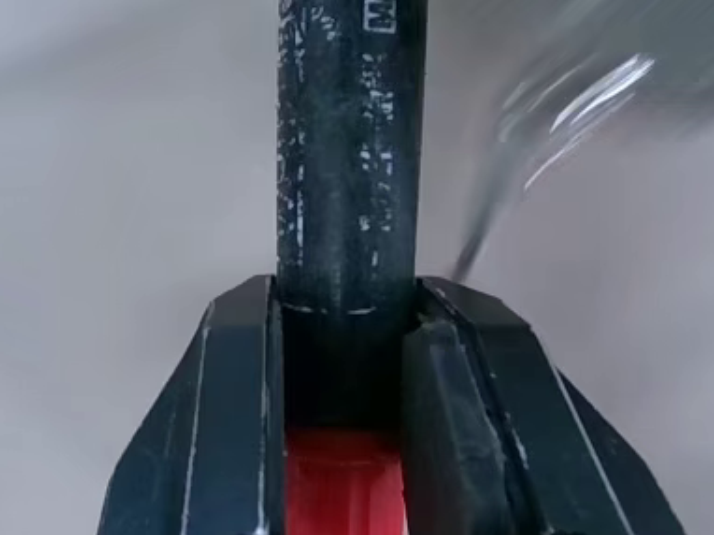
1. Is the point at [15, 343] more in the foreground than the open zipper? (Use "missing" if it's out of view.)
missing
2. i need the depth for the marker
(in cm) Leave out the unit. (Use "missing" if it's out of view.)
8.3
